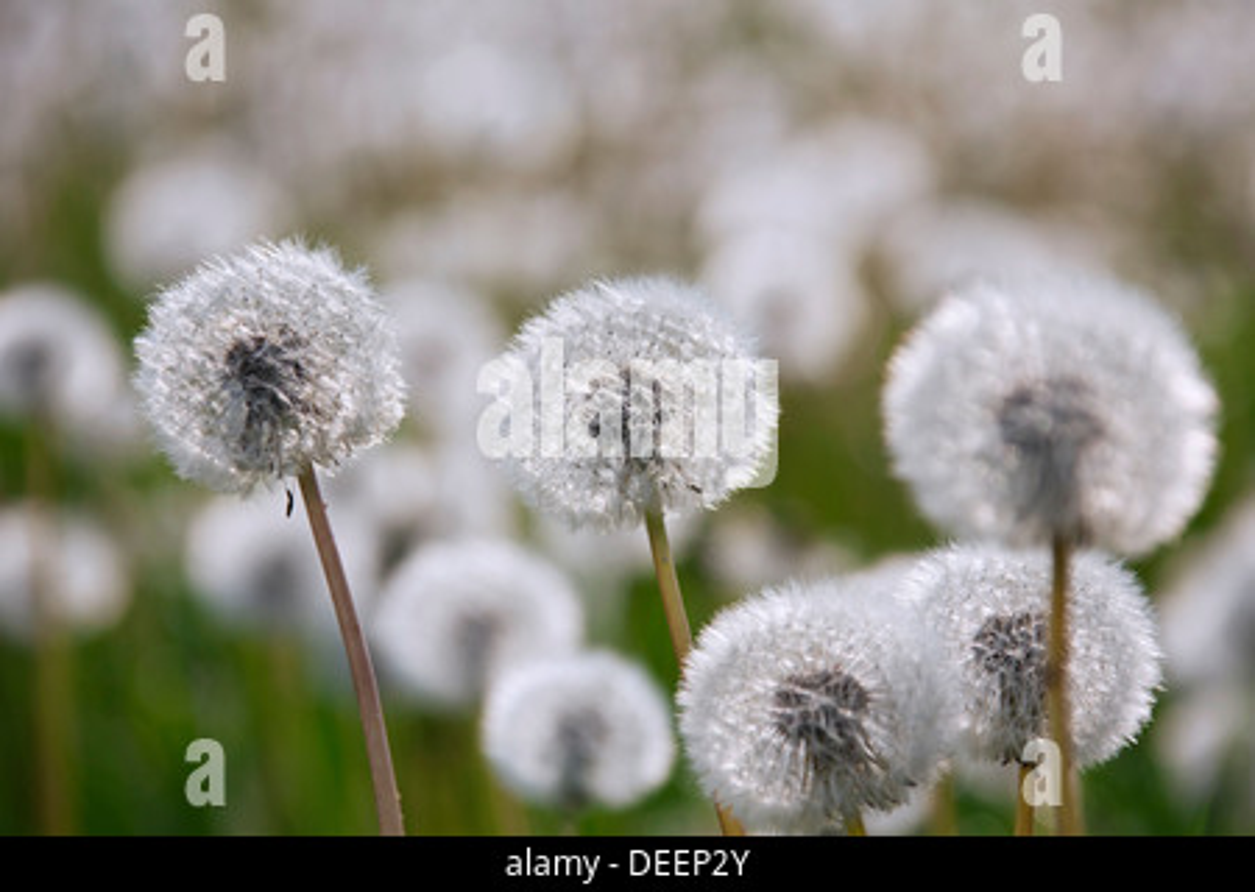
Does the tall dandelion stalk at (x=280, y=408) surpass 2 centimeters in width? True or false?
True
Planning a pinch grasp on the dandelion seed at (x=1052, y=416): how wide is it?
Roughly 4.6 centimeters
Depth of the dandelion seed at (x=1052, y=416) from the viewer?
Roughly 31.3 centimeters
